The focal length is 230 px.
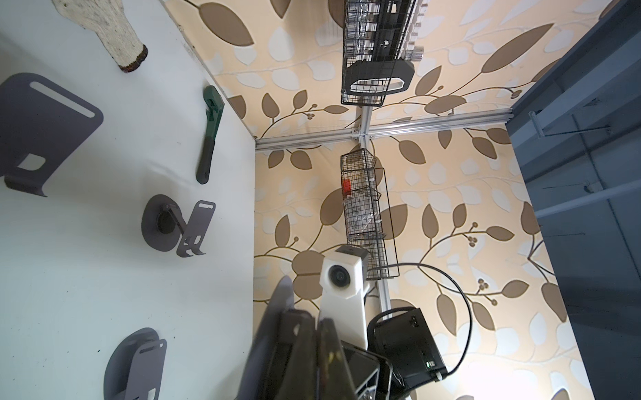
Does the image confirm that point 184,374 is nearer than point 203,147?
Yes

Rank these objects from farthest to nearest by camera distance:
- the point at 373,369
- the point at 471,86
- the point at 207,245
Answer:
the point at 471,86 > the point at 207,245 > the point at 373,369

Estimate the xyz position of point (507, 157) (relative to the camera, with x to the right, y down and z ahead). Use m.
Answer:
(0.670, -0.142, 0.833)

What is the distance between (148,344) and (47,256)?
156 millimetres

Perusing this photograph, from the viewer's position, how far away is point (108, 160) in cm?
28.8

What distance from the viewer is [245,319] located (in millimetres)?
640

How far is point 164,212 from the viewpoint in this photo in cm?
36.9

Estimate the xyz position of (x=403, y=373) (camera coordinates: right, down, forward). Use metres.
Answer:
(0.091, 0.178, 0.252)

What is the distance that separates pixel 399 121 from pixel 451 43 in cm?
30.6

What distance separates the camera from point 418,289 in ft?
2.424

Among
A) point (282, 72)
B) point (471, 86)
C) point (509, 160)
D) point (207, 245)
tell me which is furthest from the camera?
point (509, 160)

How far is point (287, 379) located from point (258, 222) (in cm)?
82.2

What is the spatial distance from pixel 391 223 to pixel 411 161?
0.237 m

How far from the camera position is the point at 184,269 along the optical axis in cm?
40.9

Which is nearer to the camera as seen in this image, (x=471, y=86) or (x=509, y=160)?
(x=471, y=86)

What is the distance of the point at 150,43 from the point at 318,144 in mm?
606

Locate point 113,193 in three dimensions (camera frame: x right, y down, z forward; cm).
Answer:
(-26.4, -0.8, 29.0)

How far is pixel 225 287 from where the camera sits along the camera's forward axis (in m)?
0.545

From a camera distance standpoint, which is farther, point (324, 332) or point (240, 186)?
point (240, 186)

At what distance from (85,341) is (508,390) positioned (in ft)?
3.111

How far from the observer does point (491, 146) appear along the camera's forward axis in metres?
0.850

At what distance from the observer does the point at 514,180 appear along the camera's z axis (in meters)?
0.808

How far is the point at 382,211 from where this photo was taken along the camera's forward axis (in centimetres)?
81.7
